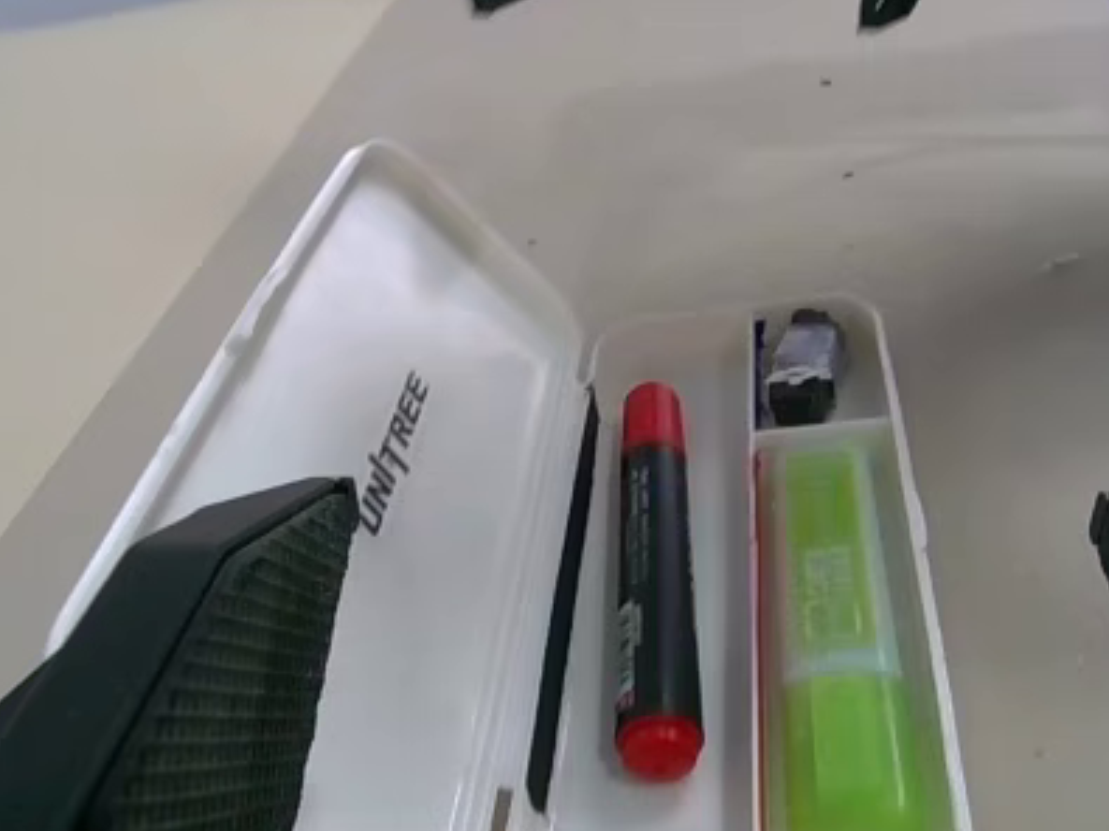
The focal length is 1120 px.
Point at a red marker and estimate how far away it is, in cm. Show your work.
Pixel: (658, 576)
Endpoints: (619, 582), (692, 582)
Size in the image = 692 - 619 = 73 px
True size: about 1.6 cm
Depth = focal length * true size / size in the image = 1120 * 1.6 / 73 = 24.5 cm
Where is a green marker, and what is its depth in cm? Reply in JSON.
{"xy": [846, 658], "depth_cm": 22.1}
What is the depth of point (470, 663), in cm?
23.7
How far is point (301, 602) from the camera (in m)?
0.089
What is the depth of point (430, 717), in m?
0.223
